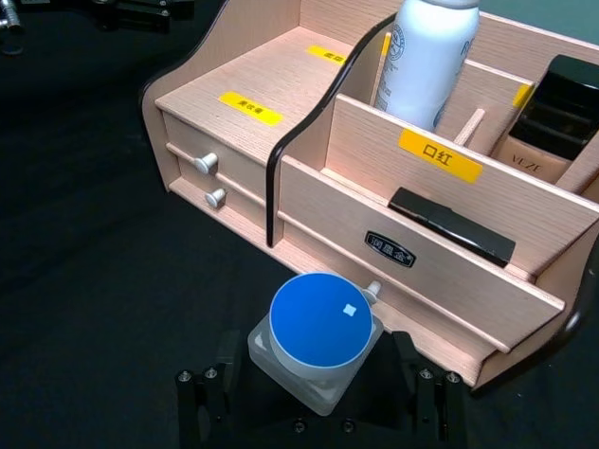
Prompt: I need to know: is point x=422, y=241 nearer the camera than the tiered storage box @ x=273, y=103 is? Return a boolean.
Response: true

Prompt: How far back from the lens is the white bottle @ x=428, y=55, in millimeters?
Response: 198 millimeters

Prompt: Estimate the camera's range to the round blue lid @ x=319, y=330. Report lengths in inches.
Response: 7.4 inches

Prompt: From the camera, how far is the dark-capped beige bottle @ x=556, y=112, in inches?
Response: 7.7 inches

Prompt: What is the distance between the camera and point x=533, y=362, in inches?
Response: 6.8 inches

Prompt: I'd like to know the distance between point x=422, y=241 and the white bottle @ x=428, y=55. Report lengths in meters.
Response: 0.099 meters

